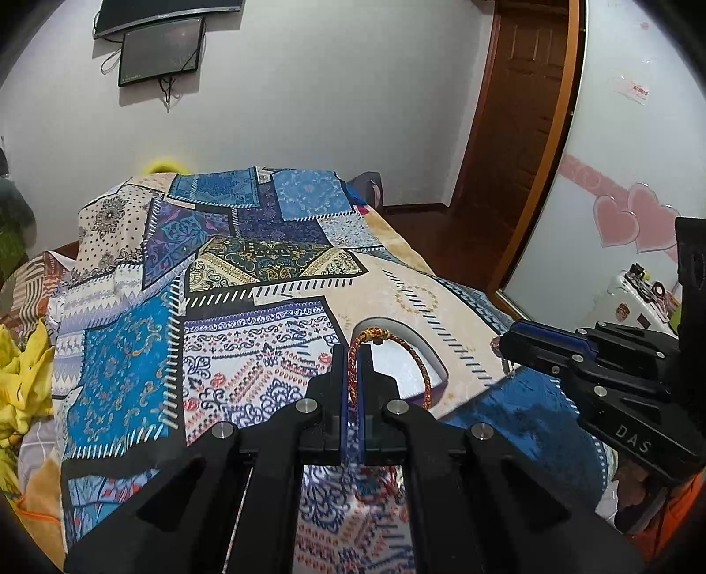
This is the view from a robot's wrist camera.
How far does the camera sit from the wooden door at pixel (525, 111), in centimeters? around 126.8 centimeters
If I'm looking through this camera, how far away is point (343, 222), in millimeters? around 680 millimeters
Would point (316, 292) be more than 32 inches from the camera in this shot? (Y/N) N
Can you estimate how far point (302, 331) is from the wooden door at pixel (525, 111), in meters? around 1.981 meters
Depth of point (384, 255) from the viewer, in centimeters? around 60.7 centimeters
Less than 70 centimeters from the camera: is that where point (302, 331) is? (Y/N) Y
